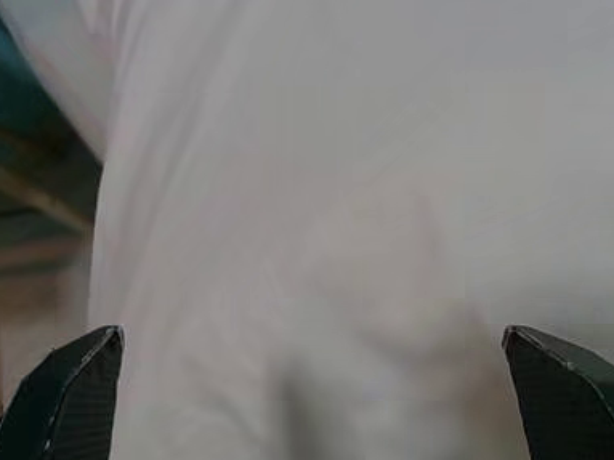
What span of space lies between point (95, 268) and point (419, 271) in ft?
0.560

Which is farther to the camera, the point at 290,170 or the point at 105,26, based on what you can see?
the point at 105,26

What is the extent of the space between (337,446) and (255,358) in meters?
0.037

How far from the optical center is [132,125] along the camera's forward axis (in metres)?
0.319

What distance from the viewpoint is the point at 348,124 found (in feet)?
0.716

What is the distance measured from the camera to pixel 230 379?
20.8 centimetres

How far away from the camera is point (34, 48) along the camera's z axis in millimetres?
741

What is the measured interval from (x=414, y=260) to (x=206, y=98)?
14.4 cm

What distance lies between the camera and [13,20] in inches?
31.07

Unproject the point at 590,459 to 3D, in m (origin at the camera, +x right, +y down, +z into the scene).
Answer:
(0.037, 0.030, 0.087)

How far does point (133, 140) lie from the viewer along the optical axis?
0.313 meters

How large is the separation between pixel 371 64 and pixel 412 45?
0.015 meters

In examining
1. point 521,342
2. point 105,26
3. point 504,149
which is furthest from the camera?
point 105,26

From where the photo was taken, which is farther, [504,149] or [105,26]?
[105,26]

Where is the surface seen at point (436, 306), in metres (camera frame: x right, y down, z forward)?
(0.033, 0.020, 0.172)

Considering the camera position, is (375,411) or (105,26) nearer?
(375,411)

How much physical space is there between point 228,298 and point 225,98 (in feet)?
0.316

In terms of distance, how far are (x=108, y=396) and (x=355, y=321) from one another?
0.097 metres

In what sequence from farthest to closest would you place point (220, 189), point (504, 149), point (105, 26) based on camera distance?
point (105, 26)
point (220, 189)
point (504, 149)

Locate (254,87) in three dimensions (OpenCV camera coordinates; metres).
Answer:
(-0.021, -0.057, 0.266)

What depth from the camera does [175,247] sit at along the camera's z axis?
9.79 inches

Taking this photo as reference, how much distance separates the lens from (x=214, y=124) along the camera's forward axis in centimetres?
27.0

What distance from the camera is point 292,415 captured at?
0.193 metres
